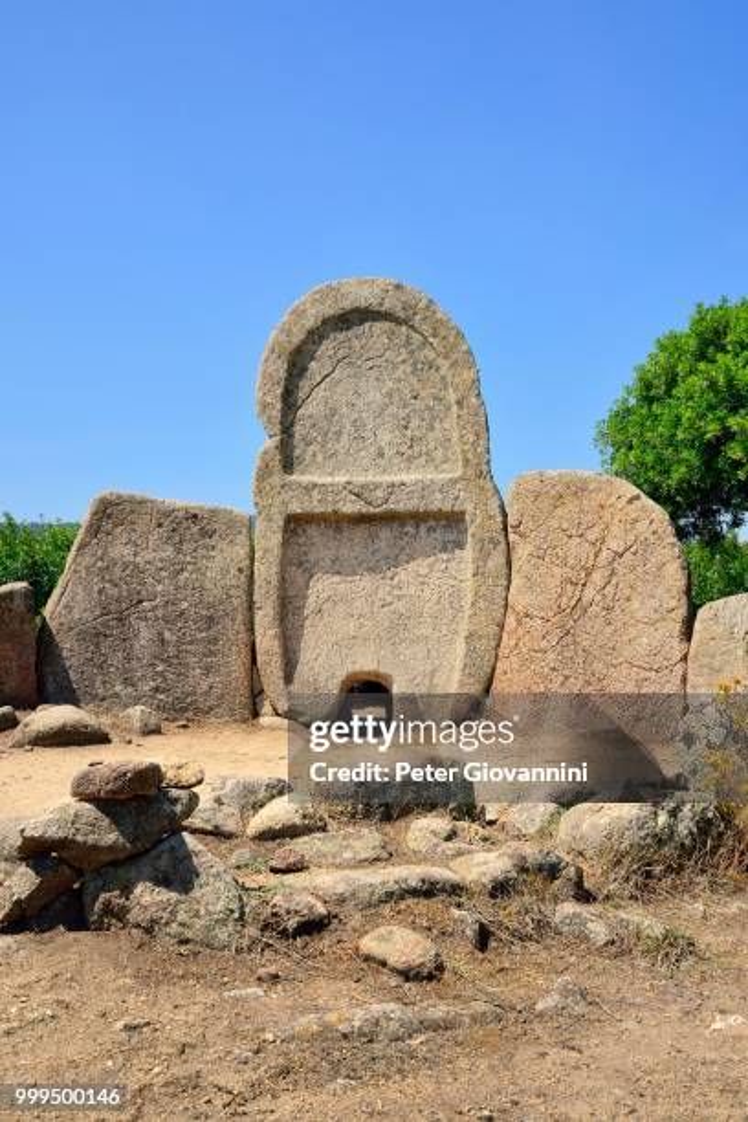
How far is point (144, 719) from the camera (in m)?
9.133
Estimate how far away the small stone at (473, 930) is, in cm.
538.1
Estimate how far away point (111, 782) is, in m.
5.297
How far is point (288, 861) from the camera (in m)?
6.102
